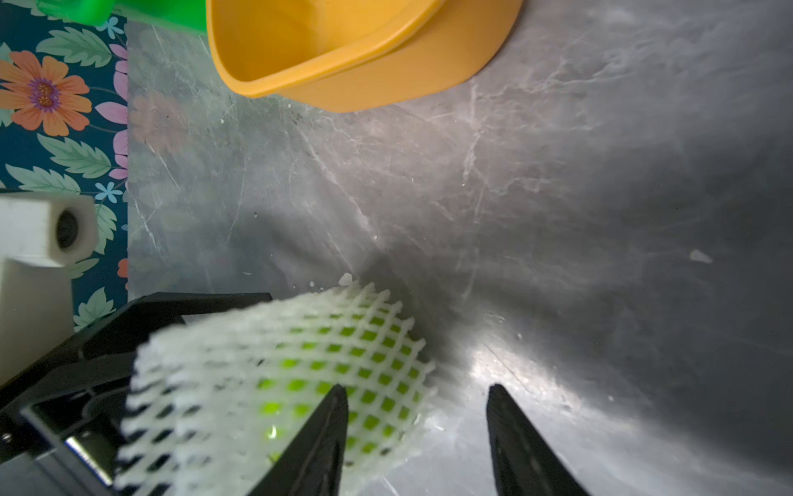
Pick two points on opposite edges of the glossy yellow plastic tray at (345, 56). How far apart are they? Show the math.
True size ≈ 14.3 cm
Edges: (212, 56), (493, 56)
Apparent size = 493 - 212 = 281 px
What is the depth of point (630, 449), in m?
0.112
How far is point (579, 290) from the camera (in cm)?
11.9
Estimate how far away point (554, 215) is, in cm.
12.4
